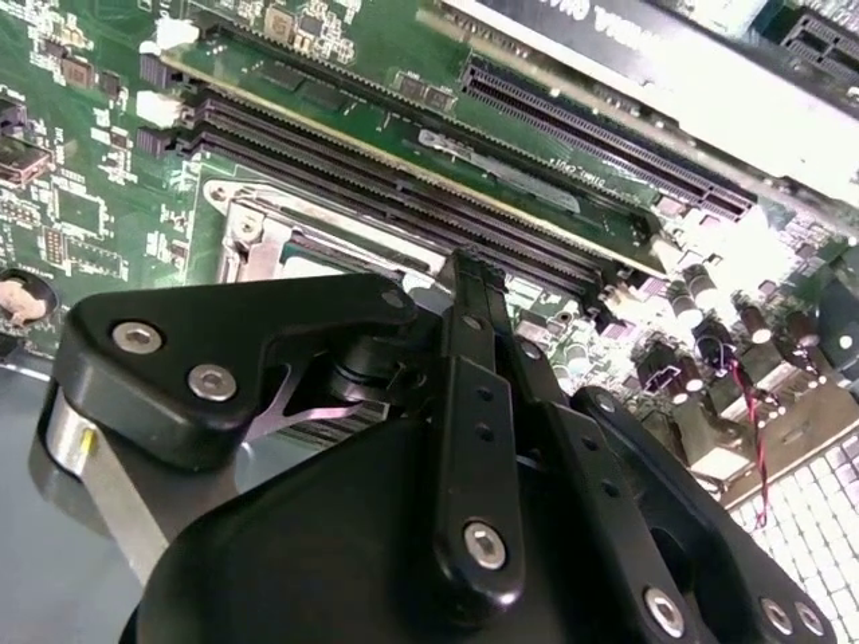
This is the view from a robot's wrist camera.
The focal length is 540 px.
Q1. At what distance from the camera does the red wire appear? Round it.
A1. Maybe 0.18 m.

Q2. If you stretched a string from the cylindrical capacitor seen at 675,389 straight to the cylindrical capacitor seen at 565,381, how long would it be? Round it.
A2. About 0.04 m, straight-line.

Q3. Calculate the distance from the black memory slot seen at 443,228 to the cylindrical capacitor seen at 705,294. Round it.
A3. My estimate is 0.09 m.

